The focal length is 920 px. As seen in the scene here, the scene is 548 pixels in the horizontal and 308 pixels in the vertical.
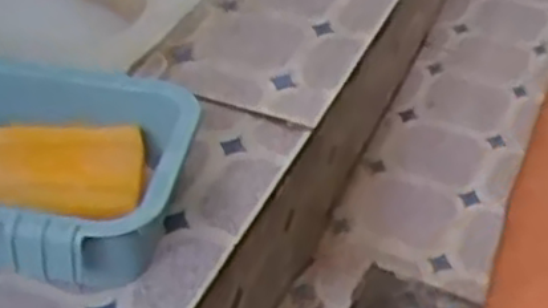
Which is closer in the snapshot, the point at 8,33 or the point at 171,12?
the point at 171,12

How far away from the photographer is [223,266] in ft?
1.590

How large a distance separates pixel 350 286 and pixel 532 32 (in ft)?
1.190

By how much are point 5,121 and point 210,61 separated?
16.2 centimetres

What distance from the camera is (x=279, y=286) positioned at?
24.03 inches

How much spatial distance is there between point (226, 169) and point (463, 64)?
0.352 m

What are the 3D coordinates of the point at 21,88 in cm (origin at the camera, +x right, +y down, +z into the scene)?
(-14.4, -3.8, 52.0)

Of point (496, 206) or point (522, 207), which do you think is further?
point (496, 206)

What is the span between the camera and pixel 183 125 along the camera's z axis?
49.1 centimetres

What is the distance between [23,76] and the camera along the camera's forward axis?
52.2cm

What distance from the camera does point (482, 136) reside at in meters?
0.760

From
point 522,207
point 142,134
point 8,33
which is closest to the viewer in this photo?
point 522,207

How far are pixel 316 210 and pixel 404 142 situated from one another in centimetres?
12.6

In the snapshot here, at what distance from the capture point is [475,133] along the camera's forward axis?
2.499 ft

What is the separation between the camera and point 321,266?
634 millimetres

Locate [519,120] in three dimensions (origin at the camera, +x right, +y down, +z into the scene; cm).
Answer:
(20.4, -2.8, 77.3)

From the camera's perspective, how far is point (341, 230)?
0.668 metres

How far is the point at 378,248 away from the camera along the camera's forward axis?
0.660 m

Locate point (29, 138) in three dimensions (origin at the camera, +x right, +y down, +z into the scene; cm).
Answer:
(-13.7, -0.9, 51.0)

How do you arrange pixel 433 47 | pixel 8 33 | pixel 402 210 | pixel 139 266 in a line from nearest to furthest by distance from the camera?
pixel 139 266, pixel 402 210, pixel 433 47, pixel 8 33

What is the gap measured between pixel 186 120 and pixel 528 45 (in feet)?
1.518

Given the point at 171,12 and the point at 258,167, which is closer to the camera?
the point at 258,167

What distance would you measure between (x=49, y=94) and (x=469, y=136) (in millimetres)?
374
